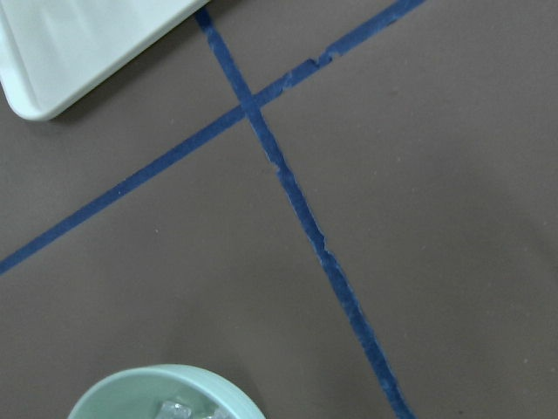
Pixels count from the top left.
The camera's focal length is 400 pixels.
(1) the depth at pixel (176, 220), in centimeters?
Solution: 27.5
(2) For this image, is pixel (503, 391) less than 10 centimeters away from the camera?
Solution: no
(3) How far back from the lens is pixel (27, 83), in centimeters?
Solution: 31.7
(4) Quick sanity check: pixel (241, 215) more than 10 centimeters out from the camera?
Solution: yes
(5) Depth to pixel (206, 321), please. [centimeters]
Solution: 26.4
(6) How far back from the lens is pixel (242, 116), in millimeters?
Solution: 263
